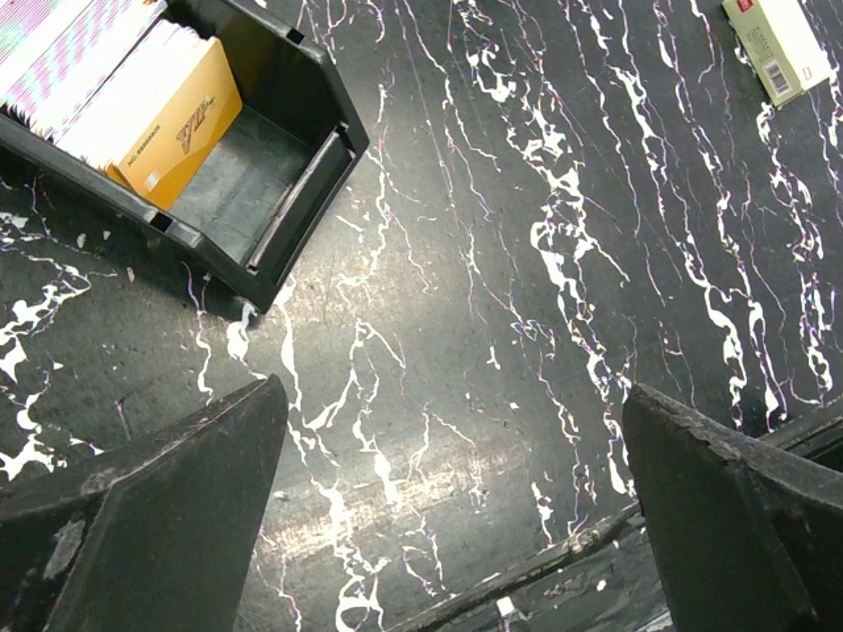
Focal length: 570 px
the orange-gold VIP card at (163, 158) left-right relation to gripper ... left
TCP to the black tray at (241, 217) along tool axis (m) ... 0.173
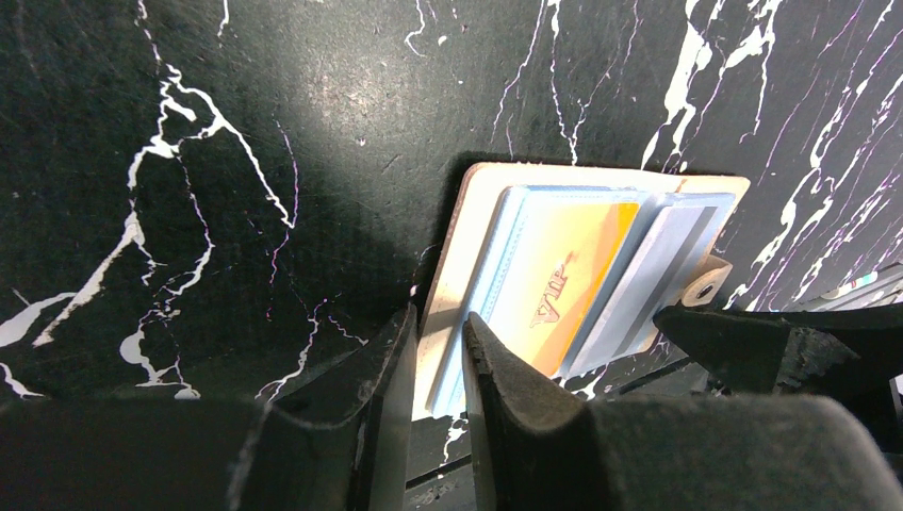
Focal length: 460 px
the orange-gold VIP card at (562, 228) left-right relation to gripper ... right
TCP to the orange-gold VIP card at (562, 228) along tool axis (m) ... 0.024
